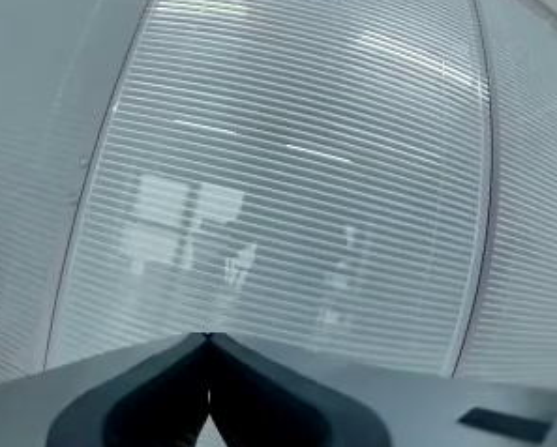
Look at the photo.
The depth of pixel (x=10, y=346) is 0.528 m.
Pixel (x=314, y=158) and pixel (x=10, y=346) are 0.973 m apart.
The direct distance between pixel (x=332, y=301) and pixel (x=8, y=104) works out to 1.067 m.
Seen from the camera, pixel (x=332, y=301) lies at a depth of 0.700 m.
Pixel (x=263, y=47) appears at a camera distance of 0.693 m.
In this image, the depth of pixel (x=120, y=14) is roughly 0.613 m.
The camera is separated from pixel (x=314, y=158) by 0.705 m.
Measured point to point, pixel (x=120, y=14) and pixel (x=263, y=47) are 0.445 m apart.
